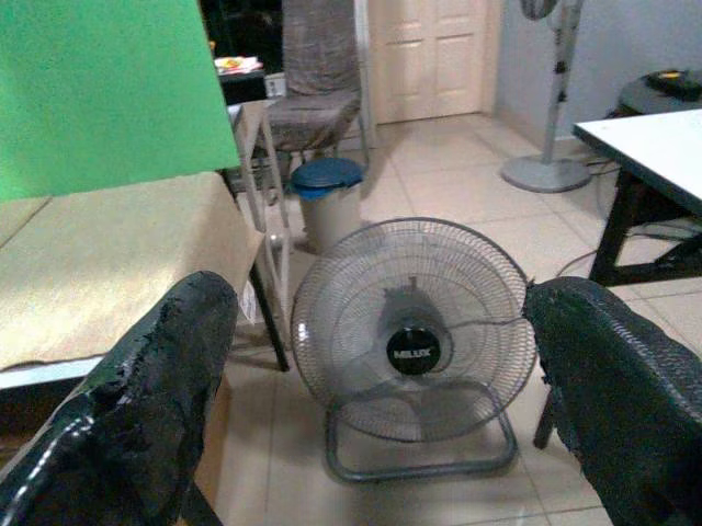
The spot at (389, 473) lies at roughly 879 mm from the camera.
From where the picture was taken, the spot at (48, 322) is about 383 mm away.
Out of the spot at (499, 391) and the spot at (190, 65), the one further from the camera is the spot at (499, 391).
